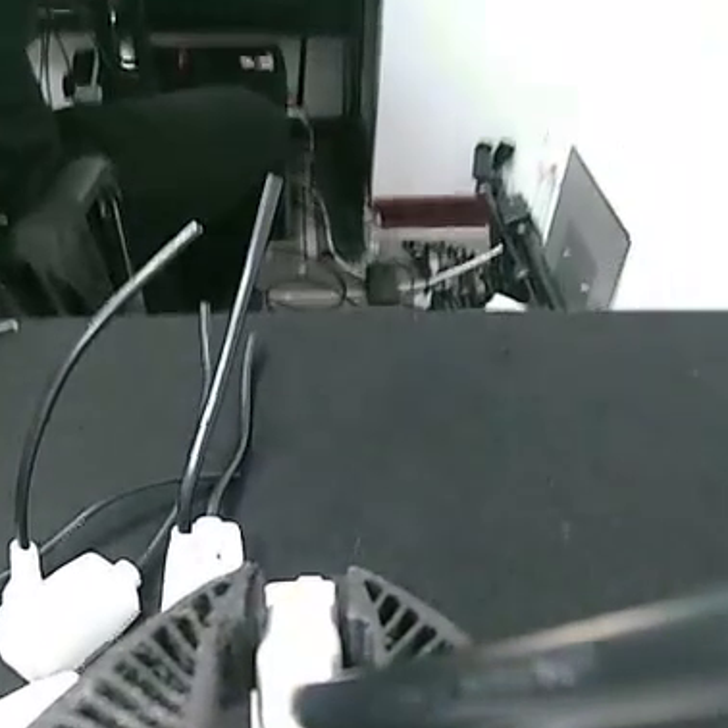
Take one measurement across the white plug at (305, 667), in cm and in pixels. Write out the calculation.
Actual span ≈ 1.2 cm
Endpoints: (256, 670), (342, 666)
Span in the image = √((342 − 256)² + (670 − 666)²) = 86 px
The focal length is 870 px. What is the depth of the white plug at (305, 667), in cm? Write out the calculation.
Distance = focal length × actual span / span in the image = 870 × 1.2 / 86 = 12.1 cm
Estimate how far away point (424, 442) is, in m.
0.399
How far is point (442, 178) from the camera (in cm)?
149.2
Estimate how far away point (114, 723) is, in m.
0.091
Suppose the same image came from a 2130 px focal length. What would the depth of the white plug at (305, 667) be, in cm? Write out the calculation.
Distance = focal length × actual span / span in the image = 2130 × 1.2 / 86 = 29.7 cm
